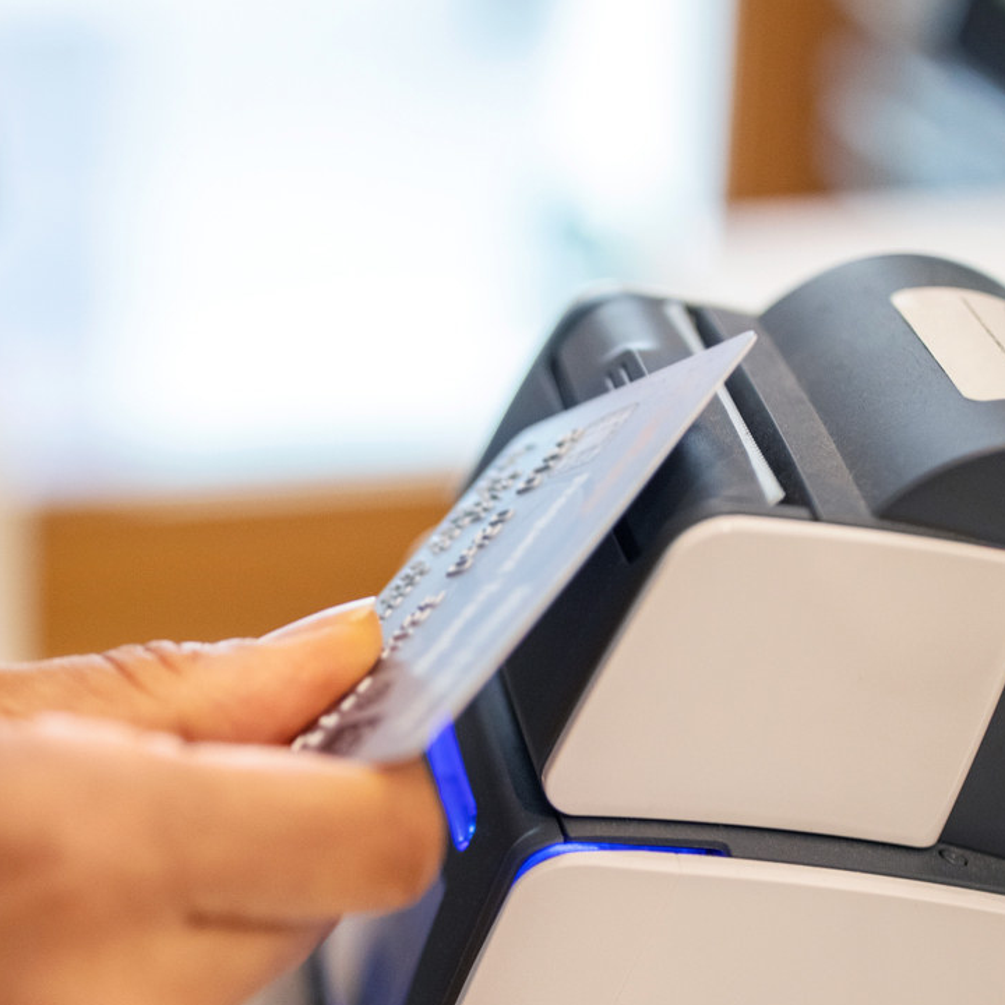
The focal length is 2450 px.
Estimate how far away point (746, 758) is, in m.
0.31
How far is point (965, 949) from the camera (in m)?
0.32
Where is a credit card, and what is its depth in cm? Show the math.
Location: (511, 553)
Opposite edges: (334, 754), (743, 334)
Apparent span = sqrt((743 - 334)^2 + (754 - 334)^2) = 586 px
True span ≈ 7.4 cm
Distance = focal length * true span / apparent span = 2450 * 7.4 / 586 = 30.9 cm
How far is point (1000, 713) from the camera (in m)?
0.31
